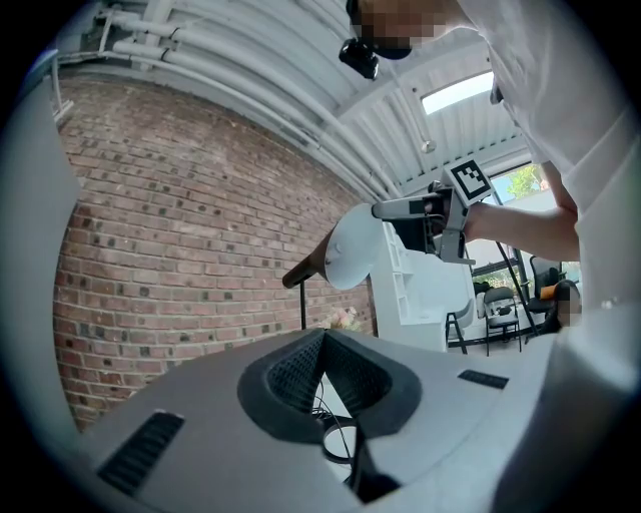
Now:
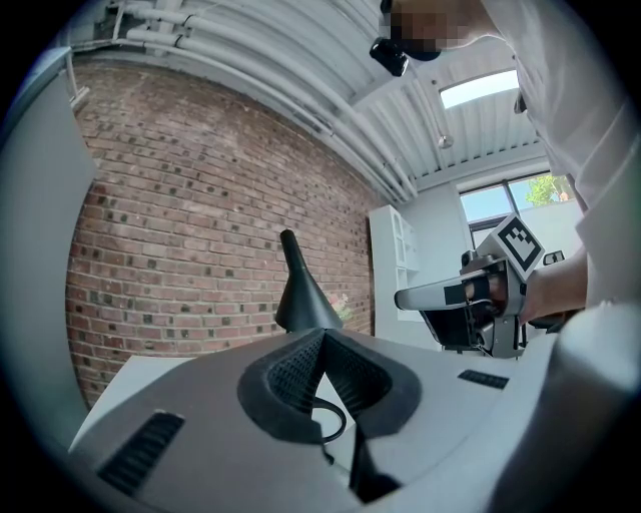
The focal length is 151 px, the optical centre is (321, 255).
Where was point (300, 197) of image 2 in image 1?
[294, 212]
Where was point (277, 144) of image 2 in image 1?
[267, 159]
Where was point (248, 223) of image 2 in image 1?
[244, 242]
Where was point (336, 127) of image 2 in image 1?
[322, 140]
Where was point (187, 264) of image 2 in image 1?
[183, 289]
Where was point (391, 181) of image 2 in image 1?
[377, 189]
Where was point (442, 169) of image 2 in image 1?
[425, 173]
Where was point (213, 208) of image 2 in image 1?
[206, 228]
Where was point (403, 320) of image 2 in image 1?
[405, 324]
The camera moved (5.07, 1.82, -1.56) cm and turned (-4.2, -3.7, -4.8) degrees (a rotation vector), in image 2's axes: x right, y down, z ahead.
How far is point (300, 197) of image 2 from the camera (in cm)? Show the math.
Same point in image 1: (294, 212)
Lens distortion: small
Corrected for the turn = (294, 212) rotated by (4.2, 3.7, 4.8) degrees = (308, 198)
Disparity in x = 308 - 300 = 8 px, too small to triangulate
Estimated depth: about 107.9 cm
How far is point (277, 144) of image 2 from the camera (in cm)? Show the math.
Same point in image 1: (267, 159)
Lens distortion: too large to triangulate
Estimated depth: about 99.0 cm
